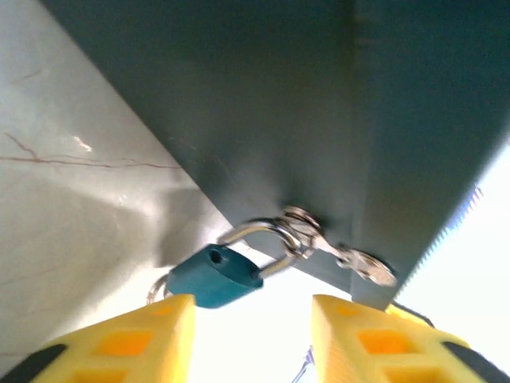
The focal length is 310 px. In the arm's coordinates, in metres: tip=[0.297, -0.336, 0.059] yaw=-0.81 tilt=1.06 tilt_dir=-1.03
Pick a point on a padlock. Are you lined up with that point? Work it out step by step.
Padlock: at (215, 277)
Going straight down, the gripper lands at: (217, 292)
Offset right in the image ≈ 0.001 m
Offset up in the image ≈ 0.008 m
Image right, in the arm's axes = (cos(yaw), sin(yaw)) = (cos(-0.81), sin(-0.81)) = (0.689, -0.724)
Image up, in the arm's axes = (-sin(yaw), cos(yaw)) = (0.724, 0.689)
Move = offset right × image right + offset up × image up = 0.001 × (0.689, -0.724) + 0.008 × (0.724, 0.689) = (0.006, 0.005) m
Target = tip + move = (0.297, -0.336) + (0.006, 0.005) = (0.303, -0.331) m
Distance to move = √(0.006² + 0.005²) = 0.008 m
Lined up (within 0.02 m)? 0.008 < 0.02, so yes
